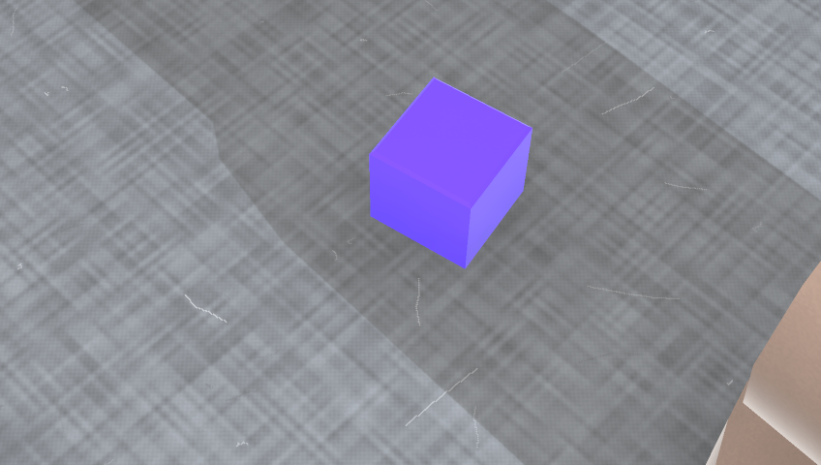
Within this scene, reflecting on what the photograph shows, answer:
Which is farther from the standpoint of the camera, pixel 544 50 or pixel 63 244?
pixel 544 50

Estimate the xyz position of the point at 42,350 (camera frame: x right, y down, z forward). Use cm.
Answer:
(-10.0, 3.2, 36.9)

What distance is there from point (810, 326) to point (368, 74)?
216mm

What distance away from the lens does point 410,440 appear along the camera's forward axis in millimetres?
356

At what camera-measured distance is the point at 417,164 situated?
36.5 cm

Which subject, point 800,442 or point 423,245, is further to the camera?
point 423,245

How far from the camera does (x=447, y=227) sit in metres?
0.372

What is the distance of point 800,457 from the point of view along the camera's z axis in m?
0.317

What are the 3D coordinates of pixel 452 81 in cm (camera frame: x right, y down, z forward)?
(1.3, -4.7, 42.2)

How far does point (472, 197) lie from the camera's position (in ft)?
1.178

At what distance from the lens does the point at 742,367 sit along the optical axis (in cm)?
36.9

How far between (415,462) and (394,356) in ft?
0.104

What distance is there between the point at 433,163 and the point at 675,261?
0.078 meters

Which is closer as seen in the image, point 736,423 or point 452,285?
point 736,423

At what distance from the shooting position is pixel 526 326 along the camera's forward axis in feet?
1.230

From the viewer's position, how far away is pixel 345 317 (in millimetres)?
376
